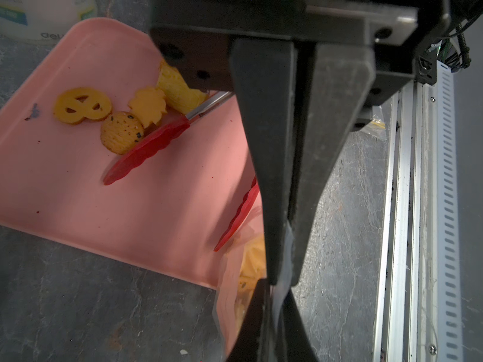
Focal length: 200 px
[INFO] left or right the tray at (73, 194): left
[INFO] axial distance tip to the tray at (73, 194): 101 mm
